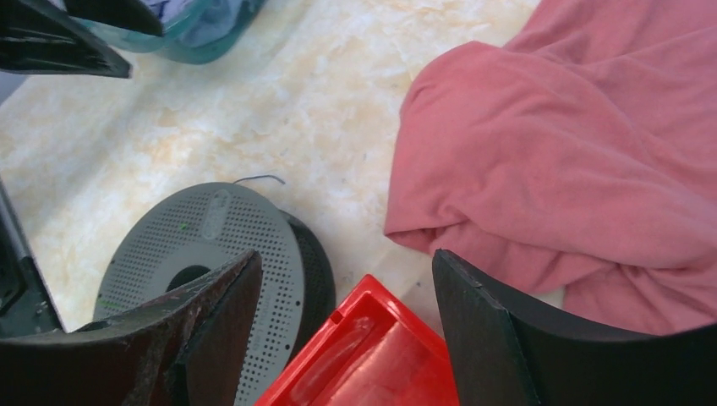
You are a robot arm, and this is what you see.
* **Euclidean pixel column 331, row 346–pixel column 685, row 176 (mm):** 280
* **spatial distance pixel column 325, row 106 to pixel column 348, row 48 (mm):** 75
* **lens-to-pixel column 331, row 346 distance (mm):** 243
